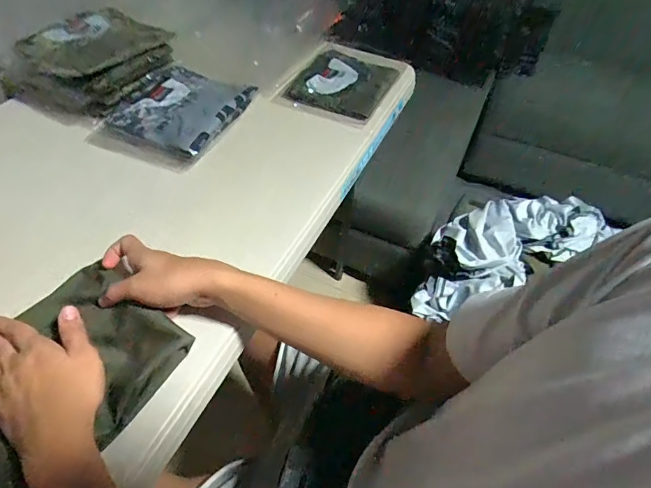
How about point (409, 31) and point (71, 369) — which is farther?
point (409, 31)

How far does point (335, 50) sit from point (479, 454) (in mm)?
804

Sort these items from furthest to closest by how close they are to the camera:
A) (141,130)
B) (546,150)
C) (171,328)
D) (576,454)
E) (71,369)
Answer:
(546,150) → (141,130) → (171,328) → (71,369) → (576,454)

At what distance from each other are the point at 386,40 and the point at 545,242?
23.20 inches

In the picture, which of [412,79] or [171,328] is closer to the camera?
[171,328]

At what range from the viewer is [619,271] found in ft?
0.846

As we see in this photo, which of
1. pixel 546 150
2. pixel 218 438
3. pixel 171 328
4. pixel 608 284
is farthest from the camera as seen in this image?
pixel 546 150

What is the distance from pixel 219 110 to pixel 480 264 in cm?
65.7

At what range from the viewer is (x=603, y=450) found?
210mm

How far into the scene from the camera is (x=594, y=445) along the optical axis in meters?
0.214

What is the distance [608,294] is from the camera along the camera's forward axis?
0.838 feet

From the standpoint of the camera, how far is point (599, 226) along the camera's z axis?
1.004m

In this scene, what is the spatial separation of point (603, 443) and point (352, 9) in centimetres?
86.9

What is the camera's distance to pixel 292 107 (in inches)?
29.54

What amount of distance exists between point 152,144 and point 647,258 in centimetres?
64.2

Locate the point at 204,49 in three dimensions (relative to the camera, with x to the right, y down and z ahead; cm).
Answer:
(-25.4, -40.9, 87.1)

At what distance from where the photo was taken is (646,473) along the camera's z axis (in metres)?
0.190

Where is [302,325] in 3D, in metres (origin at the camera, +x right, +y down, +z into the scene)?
(-0.024, 0.084, 0.426)

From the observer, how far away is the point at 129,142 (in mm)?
668

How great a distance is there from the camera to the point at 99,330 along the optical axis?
1.462 feet

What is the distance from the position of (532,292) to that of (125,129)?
2.046 feet

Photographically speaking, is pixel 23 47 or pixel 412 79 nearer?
pixel 23 47

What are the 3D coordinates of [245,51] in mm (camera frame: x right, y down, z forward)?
(-162, -392, 843)
